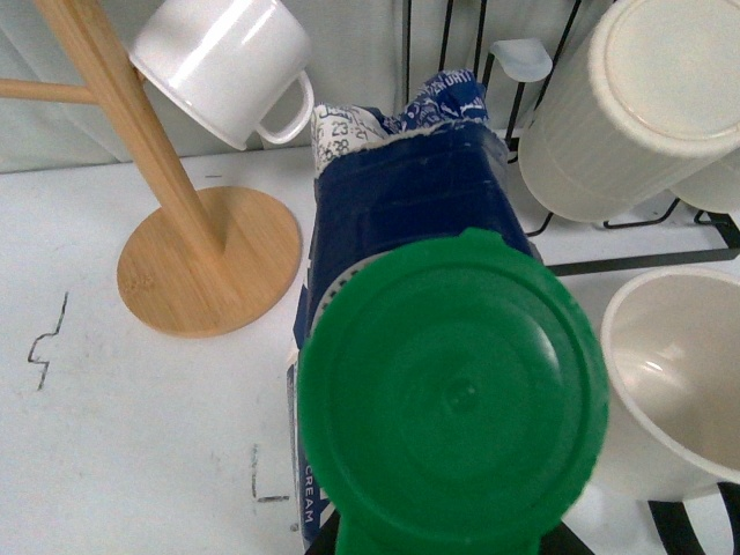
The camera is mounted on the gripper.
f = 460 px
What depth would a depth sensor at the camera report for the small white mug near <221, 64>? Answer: 0.205 m
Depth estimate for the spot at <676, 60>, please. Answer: 0.179 m
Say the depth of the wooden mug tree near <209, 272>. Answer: 0.308 m
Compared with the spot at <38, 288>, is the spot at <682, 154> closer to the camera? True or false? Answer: true
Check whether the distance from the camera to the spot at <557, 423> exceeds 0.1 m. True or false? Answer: false
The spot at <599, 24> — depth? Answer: 0.184 m
